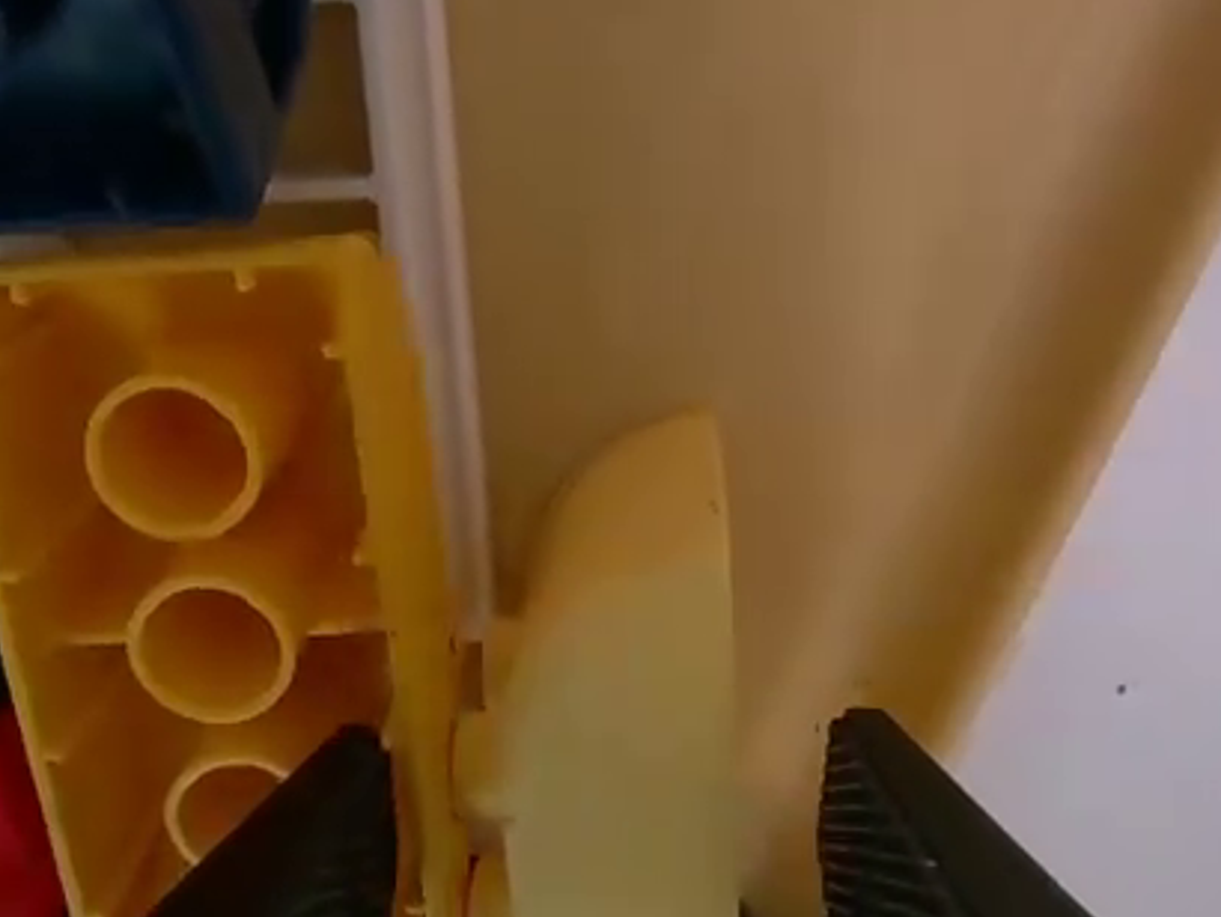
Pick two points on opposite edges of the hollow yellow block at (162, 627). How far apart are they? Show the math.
True span ~ 3.4 cm
Endpoints: (0, 651), (448, 586)
Apparent span = sqrt((448 - 0)**2 + (651 - 586)**2) = 453 px
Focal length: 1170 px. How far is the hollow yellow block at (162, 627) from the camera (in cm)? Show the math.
Depth = focal length * true span / apparent span = 1170 * 3.4 / 453 = 8.8 cm
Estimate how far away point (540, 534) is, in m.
0.119
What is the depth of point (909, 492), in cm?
11.8
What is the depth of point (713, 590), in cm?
9.1
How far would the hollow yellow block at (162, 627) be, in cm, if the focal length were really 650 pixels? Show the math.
Depth = focal length * true span / apparent span = 650 * 3.4 / 453 = 4.9 cm
